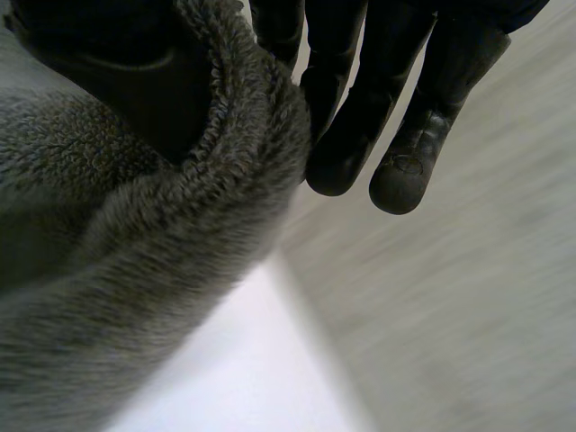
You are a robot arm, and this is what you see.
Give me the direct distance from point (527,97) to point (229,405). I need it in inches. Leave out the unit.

22.4

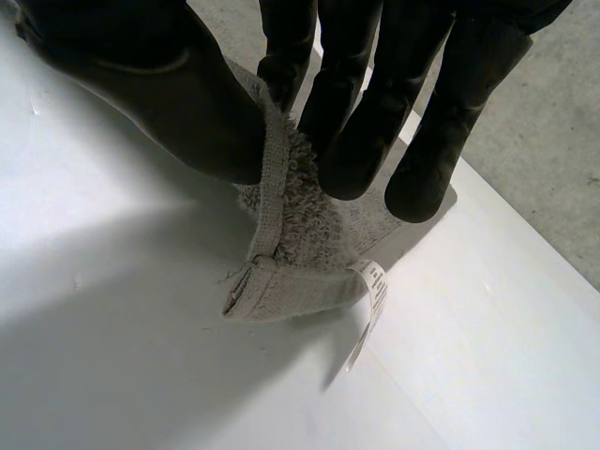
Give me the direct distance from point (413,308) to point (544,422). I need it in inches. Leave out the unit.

4.4

